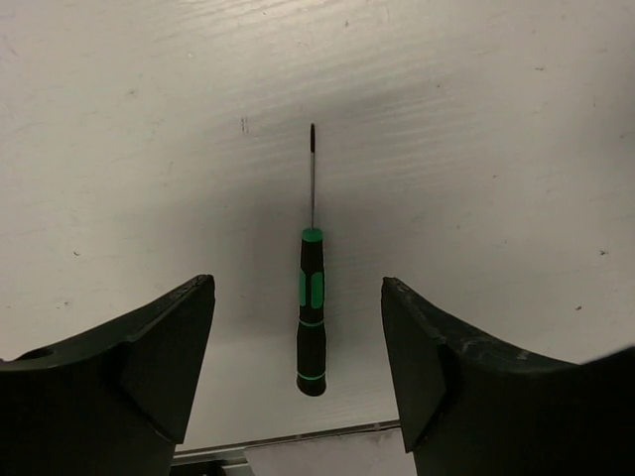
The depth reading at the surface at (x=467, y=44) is 154 mm.
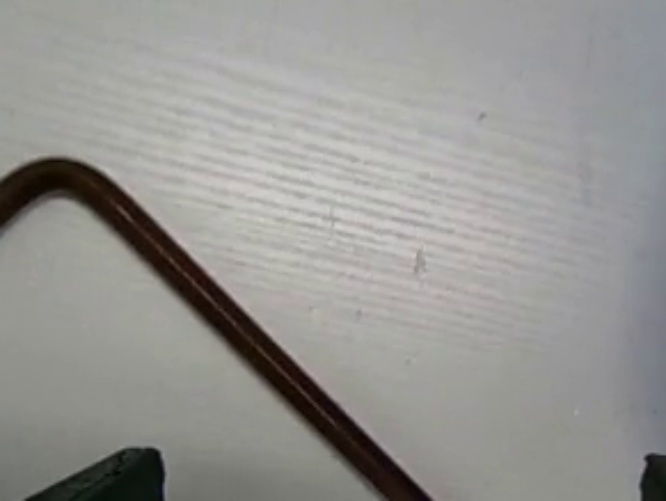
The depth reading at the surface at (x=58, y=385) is 275 mm.
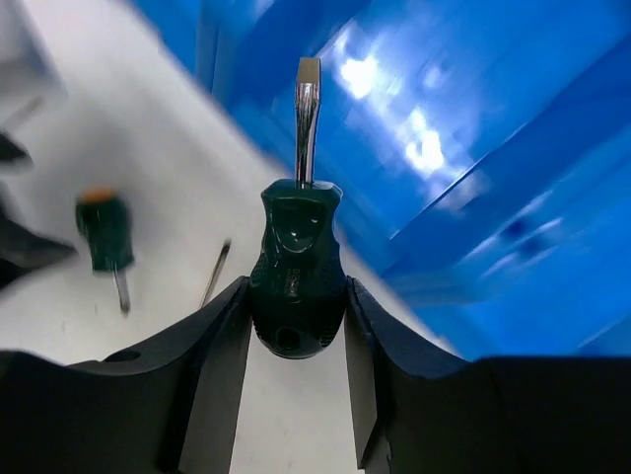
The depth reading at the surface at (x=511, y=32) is 235 mm.
